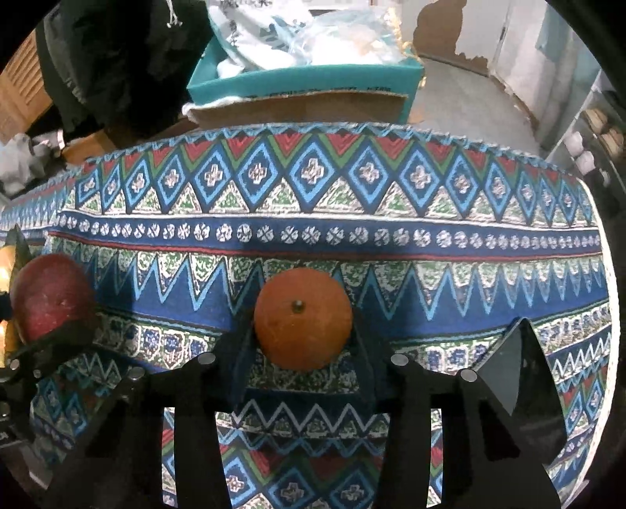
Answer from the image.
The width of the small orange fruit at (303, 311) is 4.1 cm.
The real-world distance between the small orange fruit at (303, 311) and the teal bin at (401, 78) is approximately 35.0 cm.
